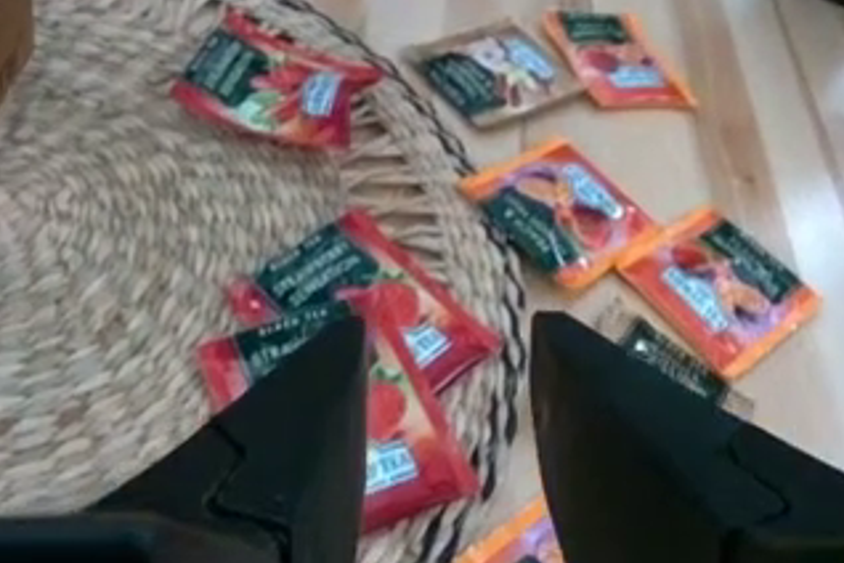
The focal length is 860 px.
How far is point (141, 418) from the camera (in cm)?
25.8
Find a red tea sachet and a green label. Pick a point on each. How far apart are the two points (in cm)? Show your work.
Red tea sachet: pixel (269, 88), depth: about 36.4 cm
Green label: pixel (521, 216), depth: about 35.7 cm
Difference across the image: about 11.8 cm
Depth difference = 36.4 - 35.7 = 0.7 cm
Total distance = sqrt(difference across the image^2 + depth difference^2) = sqrt(11.8^2 + 0.7^2) = 11.8 cm
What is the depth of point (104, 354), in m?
0.27
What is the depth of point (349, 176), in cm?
35.1
